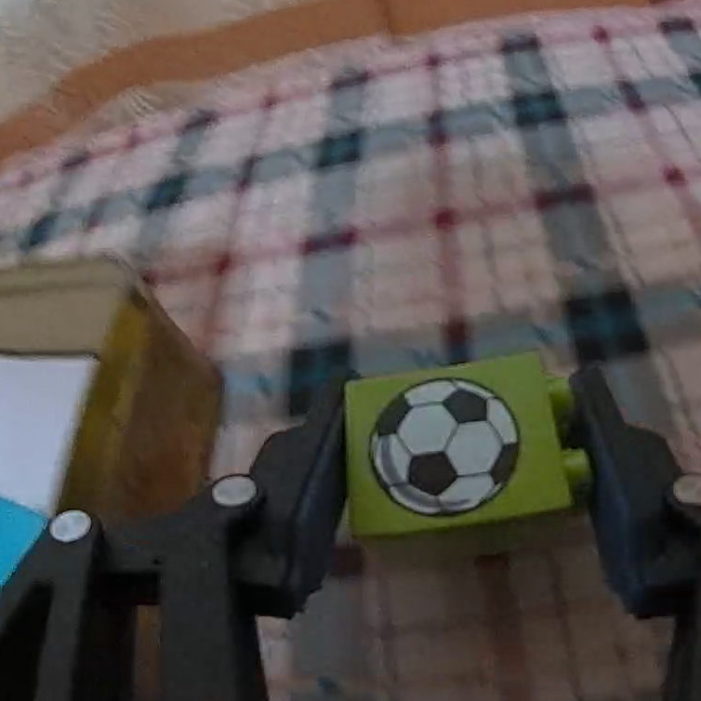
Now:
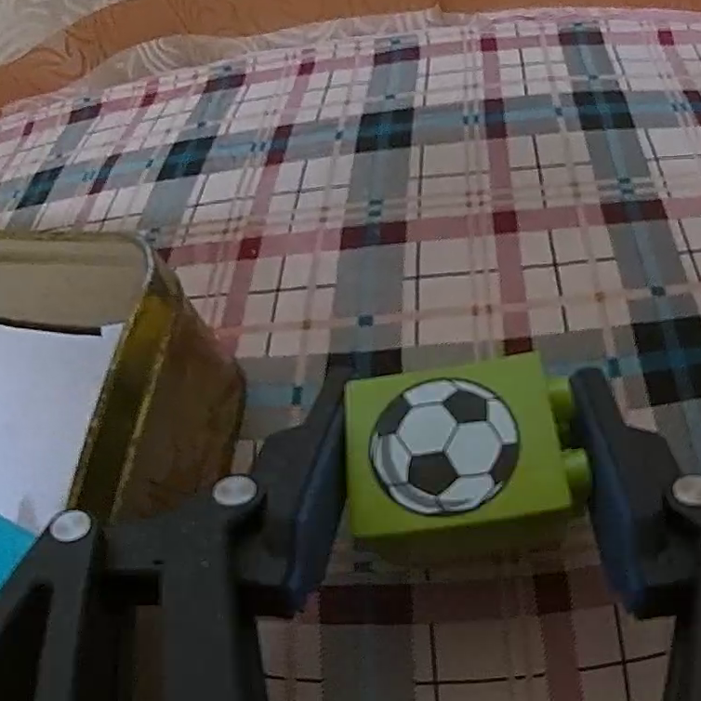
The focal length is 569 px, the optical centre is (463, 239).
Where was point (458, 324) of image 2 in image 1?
[404, 313]
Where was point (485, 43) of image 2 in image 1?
[430, 60]
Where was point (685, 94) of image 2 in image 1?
[619, 85]
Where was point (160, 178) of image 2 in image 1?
[146, 212]
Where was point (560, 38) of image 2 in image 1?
[499, 48]
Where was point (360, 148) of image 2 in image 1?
[317, 167]
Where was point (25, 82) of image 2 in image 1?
[20, 137]
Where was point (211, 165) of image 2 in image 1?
[189, 195]
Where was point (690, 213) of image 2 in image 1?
[619, 193]
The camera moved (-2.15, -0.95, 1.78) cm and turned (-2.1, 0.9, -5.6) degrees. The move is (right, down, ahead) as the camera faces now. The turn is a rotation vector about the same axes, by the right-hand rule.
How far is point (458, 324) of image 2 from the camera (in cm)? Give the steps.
Same point in image 1: (404, 313)
Lens distortion: small
Without the rotation = (404, 313) rotated by (2.1, -0.9, 5.6) degrees = (389, 286)
Disparity in x = 389 - 458 = -69 px
Pixels from centre = 389 - 463 = -74 px
Depth = (focal length · move right - pixels from centre · move ahead) / disparity = (569 · (-2.15) - (-74) · 1.78) / (-69) = (-1223.35 - (-131.72)) / (-69) = -1091.63 / (-69) = 15.8 cm
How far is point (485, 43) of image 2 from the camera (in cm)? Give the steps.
Same point in image 1: (430, 60)
Lens distortion: too large to triangulate
Depth by eye ≈ 25.3 cm
